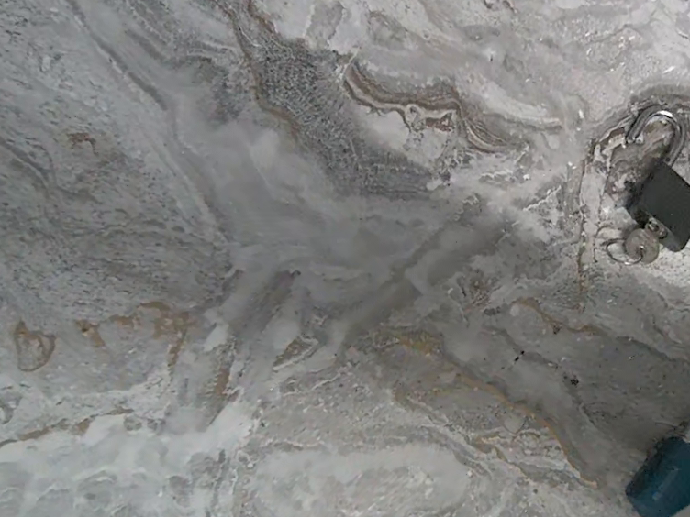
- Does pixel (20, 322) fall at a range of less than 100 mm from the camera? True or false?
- false
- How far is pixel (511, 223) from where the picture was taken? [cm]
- 27.4 cm
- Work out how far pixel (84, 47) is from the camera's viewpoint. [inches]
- 10.7 in
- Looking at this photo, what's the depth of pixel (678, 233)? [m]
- 0.270 m
